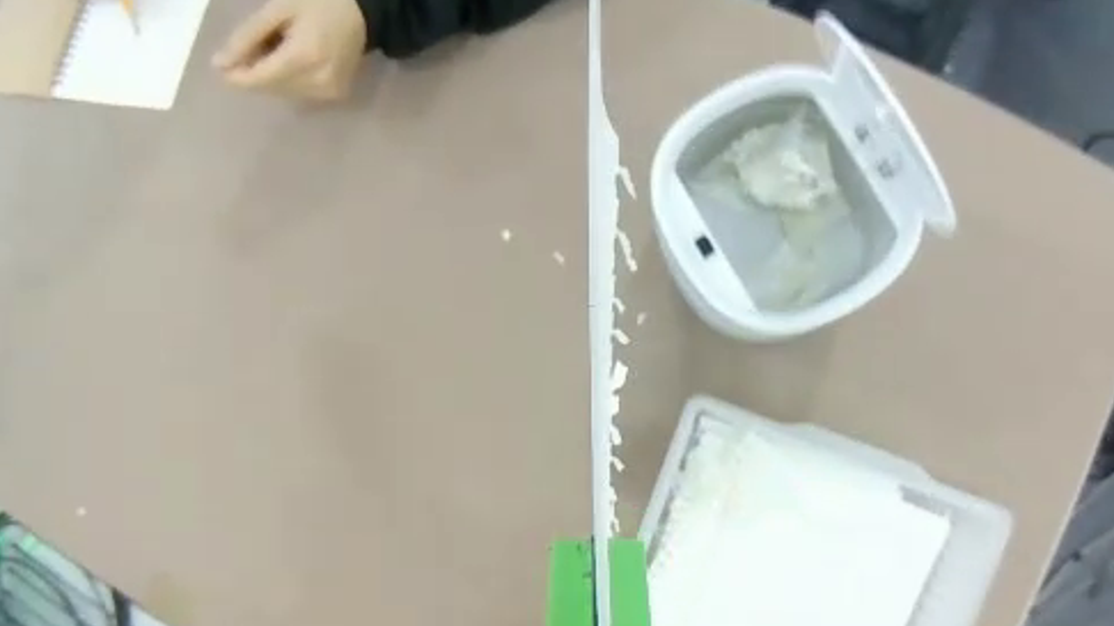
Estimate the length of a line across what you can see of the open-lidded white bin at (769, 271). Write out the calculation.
Real span ~ 13.4 cm
Edge pixels: (717, 90), (865, 303)
Apparent span = sqrt((865 - 717)**2 + (303 - 90)**2) = 259 px
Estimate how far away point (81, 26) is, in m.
0.541
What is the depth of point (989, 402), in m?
0.552
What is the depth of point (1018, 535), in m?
0.555
